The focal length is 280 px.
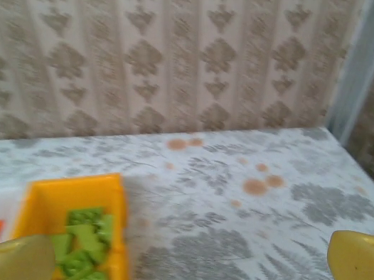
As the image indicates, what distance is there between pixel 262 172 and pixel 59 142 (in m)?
0.409

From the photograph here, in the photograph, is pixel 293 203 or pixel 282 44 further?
pixel 282 44

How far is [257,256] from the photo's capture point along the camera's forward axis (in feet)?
1.205

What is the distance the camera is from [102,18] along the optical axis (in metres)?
0.471

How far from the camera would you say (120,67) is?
1.717 feet

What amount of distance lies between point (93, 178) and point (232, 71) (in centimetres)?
33.6

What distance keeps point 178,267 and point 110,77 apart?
362 millimetres

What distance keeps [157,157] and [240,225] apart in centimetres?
20.7

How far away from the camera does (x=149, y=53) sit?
51.4 cm

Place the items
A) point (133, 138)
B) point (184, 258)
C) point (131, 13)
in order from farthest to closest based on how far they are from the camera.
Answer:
point (133, 138) → point (131, 13) → point (184, 258)

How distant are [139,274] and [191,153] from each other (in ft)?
0.828

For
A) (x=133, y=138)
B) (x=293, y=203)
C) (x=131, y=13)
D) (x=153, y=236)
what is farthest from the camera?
(x=133, y=138)

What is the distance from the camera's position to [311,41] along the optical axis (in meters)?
0.529

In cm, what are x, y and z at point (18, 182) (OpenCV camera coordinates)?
(-29.3, 7.3, 47.8)

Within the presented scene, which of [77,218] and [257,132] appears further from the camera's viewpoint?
[257,132]

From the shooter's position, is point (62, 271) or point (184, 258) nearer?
point (62, 271)

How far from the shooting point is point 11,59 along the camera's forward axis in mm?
494

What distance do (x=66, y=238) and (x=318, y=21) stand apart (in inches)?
21.74

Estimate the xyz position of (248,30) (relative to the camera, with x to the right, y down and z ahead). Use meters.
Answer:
(0.113, -0.201, 0.507)

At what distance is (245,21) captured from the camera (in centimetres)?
49.7

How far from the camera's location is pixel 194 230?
402 millimetres

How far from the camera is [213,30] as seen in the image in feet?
1.647

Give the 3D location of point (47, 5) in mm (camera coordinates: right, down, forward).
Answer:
(-229, -221, 452)
